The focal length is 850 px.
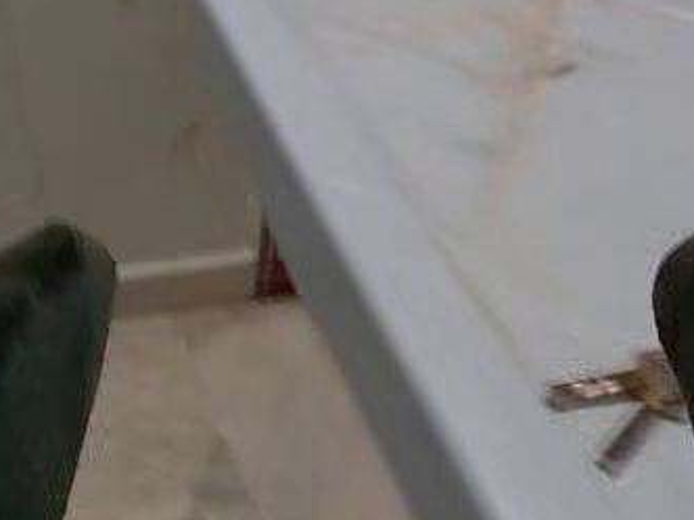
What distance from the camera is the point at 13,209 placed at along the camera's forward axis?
3.136 ft

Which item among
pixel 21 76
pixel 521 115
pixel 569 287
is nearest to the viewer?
pixel 569 287

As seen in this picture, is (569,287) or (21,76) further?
(21,76)

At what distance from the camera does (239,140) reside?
304 millimetres

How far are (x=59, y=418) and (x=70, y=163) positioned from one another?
0.913m

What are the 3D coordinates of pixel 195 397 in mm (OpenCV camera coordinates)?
(-189, 170, 1045)

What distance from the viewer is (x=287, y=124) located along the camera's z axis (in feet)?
0.914

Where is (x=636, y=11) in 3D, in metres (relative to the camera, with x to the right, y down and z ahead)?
(0.129, -0.112, 0.375)

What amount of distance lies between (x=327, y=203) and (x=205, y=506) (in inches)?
30.41

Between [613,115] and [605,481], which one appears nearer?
[605,481]

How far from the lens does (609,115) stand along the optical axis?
1.014 feet

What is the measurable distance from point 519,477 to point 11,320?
0.469 ft

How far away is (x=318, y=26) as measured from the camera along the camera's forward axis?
33.0 centimetres

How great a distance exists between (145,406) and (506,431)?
2.901ft

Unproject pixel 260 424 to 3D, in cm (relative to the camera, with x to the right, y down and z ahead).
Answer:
(-10.7, 19.9, 102.8)

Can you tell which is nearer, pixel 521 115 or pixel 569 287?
pixel 569 287

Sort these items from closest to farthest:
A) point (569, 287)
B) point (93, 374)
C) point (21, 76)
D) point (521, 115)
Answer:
point (93, 374), point (569, 287), point (521, 115), point (21, 76)

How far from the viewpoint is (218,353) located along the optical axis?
3.596 ft

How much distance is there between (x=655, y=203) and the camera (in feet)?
0.899

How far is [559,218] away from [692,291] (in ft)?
0.554

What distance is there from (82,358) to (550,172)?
0.707 ft

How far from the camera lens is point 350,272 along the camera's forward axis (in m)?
0.233

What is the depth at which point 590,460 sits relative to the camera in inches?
7.76
